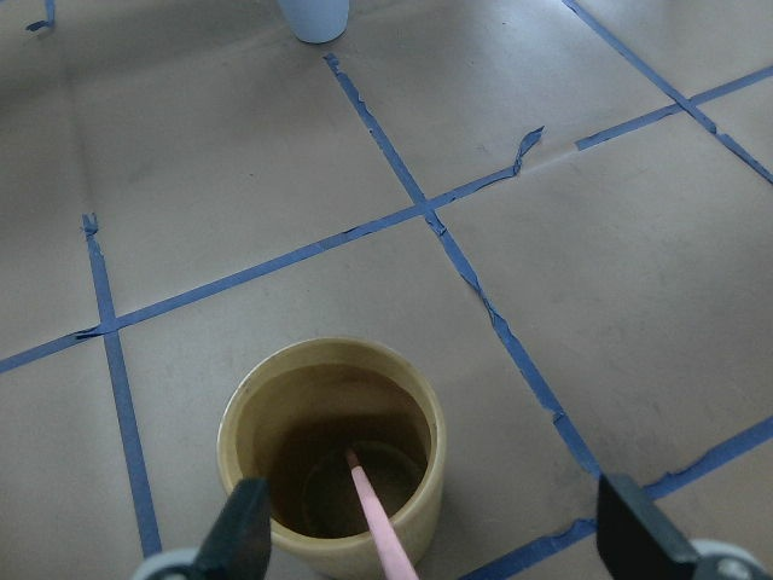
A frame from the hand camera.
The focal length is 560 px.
Question: Do I correct left or right to get aligned with the pale-pink chopstick at 384,543?
Answer: left

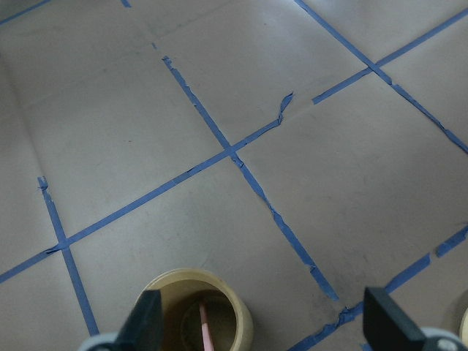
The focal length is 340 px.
Question: Do I correct left or right to get aligned with the pale-pink chopstick at 205,332?
Answer: left

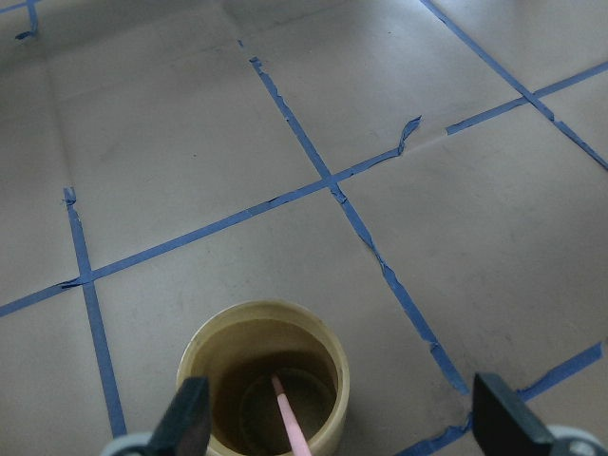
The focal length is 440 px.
Question: Do I correct left or right to get aligned with the pale-pink chopstick at 283,404?
Answer: left

